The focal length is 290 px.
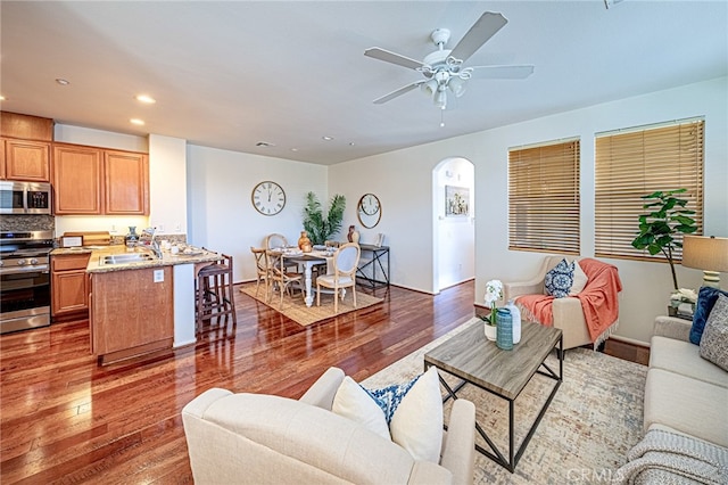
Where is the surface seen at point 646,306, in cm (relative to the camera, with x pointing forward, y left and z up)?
(312, -299, -68)

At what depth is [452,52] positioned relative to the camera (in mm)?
1803

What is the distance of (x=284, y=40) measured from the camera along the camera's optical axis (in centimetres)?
211

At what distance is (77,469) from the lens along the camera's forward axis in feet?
5.32

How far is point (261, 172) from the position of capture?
6098mm

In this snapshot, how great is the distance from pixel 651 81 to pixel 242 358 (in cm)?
466

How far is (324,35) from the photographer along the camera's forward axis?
6.72ft

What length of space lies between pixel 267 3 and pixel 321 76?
35.8 inches

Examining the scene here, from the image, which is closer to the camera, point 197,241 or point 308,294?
point 308,294

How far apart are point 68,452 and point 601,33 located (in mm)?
4315

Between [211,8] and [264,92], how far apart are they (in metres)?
1.21

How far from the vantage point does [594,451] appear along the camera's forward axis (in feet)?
5.61

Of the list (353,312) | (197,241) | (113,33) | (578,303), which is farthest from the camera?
(197,241)

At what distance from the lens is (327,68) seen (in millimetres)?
2500

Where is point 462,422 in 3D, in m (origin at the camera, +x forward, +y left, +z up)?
(1.13, -0.38, -0.69)

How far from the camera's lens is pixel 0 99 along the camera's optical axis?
3152mm

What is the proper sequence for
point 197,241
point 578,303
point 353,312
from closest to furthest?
point 578,303 → point 353,312 → point 197,241

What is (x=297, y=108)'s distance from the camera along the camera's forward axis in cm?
342

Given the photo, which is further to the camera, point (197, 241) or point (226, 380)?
point (197, 241)

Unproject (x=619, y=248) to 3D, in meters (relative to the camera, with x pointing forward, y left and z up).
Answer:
(3.30, -2.86, -0.07)

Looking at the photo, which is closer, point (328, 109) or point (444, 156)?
point (328, 109)

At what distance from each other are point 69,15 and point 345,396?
2.79 metres

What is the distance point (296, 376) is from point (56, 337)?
297cm
